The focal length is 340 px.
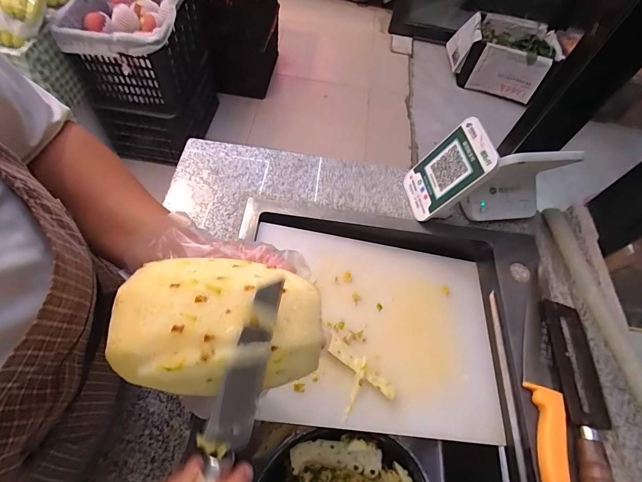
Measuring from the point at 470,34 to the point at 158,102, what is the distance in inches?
62.71

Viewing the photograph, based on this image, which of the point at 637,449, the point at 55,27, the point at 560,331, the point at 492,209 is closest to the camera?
the point at 637,449

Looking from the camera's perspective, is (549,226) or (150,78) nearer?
(549,226)

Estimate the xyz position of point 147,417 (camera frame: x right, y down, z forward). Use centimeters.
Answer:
(-19.4, 19.7, 38.2)

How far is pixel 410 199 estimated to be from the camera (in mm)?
567

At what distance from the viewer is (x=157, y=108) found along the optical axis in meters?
1.36

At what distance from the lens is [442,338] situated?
51.1 cm

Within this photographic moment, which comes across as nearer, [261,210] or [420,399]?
[420,399]

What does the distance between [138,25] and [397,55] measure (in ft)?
4.68

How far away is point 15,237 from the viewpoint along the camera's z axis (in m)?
0.19

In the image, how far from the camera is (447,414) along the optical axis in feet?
1.48

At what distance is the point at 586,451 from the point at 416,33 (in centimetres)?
227.0

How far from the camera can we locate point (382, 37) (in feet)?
6.86

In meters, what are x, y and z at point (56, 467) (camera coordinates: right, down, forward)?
(-0.218, 0.186, 0.280)

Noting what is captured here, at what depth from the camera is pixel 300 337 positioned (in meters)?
0.23

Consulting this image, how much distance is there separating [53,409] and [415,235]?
1.555ft

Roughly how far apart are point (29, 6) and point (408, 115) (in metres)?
1.65

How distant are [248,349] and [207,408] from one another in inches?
9.32

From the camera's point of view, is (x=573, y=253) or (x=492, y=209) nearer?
(x=573, y=253)

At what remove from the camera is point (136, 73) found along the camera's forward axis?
1.24 metres

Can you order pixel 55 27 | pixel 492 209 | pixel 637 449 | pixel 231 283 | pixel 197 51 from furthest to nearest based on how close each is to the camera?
pixel 197 51
pixel 55 27
pixel 492 209
pixel 637 449
pixel 231 283

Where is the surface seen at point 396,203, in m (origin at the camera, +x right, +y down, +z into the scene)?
(0.127, -0.063, 0.572)

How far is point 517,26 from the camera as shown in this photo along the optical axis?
1782 mm
